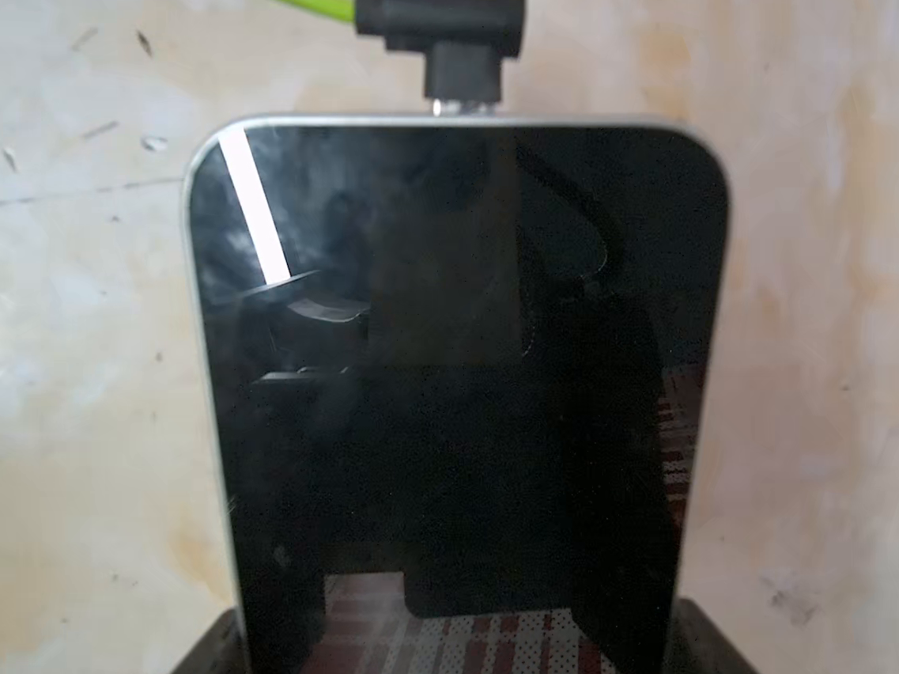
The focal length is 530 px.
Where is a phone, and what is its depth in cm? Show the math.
Location: (458, 281)
Edge pixels: (222, 474), (689, 474)
Apparent span = 689 - 222 = 467 px
Actual span ≈ 6.9 cm
Depth = focal length · actual span / apparent span = 530 · 6.9 / 467 = 7.8 cm
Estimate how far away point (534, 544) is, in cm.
8.0
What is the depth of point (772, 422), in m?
0.147
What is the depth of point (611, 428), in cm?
7.7
